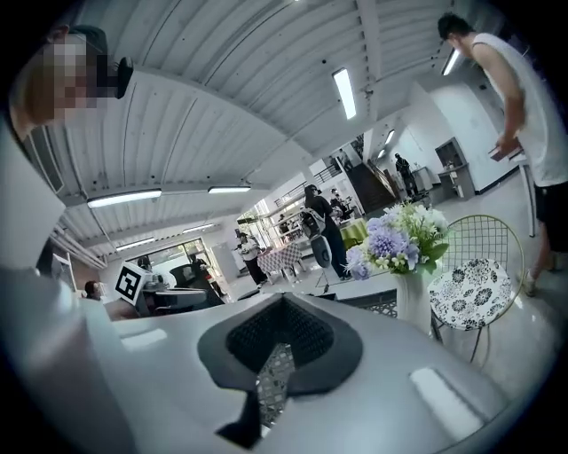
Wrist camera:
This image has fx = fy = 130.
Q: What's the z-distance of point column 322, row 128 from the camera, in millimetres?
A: 2528 millimetres
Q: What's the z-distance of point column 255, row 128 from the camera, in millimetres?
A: 1855 millimetres
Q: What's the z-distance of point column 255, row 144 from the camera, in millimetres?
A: 2239 millimetres
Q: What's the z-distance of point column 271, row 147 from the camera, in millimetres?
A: 2555 millimetres
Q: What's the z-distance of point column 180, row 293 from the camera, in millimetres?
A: 207 millimetres
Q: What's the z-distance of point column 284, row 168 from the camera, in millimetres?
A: 3612 millimetres
